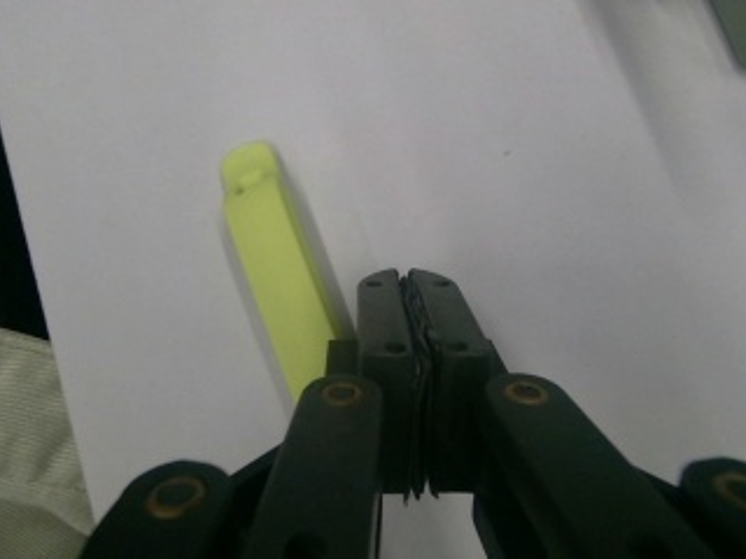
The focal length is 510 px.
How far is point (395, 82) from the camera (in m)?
0.12
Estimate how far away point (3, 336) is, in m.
0.13
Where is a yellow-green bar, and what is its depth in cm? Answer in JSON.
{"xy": [264, 227], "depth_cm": 11.0}
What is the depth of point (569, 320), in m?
0.11
